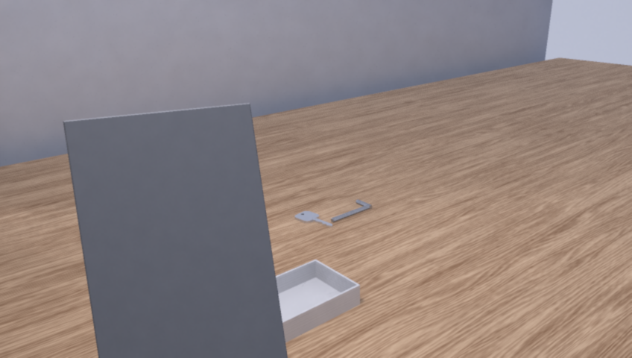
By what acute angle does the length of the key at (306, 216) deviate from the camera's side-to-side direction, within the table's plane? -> 42°
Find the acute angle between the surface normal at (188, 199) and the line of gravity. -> 68°
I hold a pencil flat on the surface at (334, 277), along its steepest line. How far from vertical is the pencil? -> 0°
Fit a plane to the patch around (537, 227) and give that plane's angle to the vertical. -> 90°
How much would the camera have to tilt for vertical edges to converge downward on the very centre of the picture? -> 69°
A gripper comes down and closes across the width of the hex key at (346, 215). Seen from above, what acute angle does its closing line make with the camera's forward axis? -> 40°
